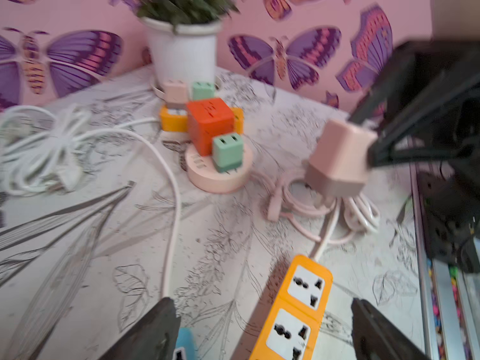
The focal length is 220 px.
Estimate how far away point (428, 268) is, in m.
0.30
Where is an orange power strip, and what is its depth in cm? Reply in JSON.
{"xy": [295, 319], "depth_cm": 20.4}
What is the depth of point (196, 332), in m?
0.21
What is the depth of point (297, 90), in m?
0.63
